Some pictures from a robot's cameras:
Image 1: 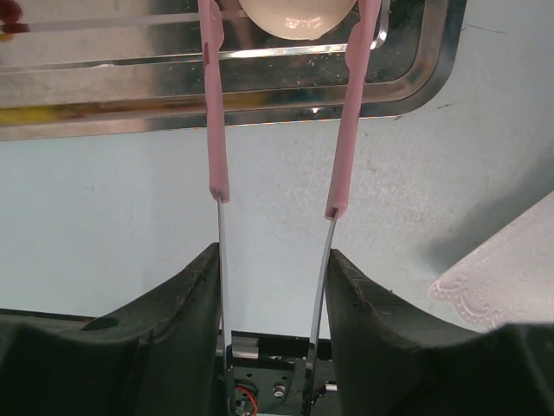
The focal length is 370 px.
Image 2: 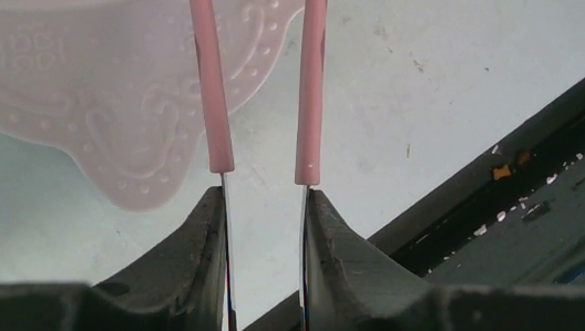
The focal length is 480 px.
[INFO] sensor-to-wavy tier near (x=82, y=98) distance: 176 millimeters
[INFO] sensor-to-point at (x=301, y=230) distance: 224 millimeters
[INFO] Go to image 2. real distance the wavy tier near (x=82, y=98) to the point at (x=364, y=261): 133 millimeters
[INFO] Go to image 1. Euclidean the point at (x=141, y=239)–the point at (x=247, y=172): 113 millimeters
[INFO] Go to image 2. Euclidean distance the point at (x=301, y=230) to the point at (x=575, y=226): 154 millimeters
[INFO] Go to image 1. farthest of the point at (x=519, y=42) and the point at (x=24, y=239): the point at (x=24, y=239)
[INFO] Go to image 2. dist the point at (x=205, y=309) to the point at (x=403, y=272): 36 millimeters
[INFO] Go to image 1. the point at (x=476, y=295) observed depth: 351 millimeters
